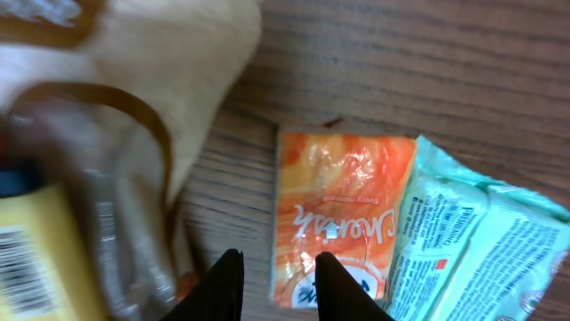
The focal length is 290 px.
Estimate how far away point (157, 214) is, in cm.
11.8
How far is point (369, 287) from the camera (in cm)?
12.6
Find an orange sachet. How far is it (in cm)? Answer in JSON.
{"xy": [343, 214], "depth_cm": 11.6}
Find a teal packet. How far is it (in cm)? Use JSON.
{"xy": [482, 241], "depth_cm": 11.7}
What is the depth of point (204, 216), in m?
0.137
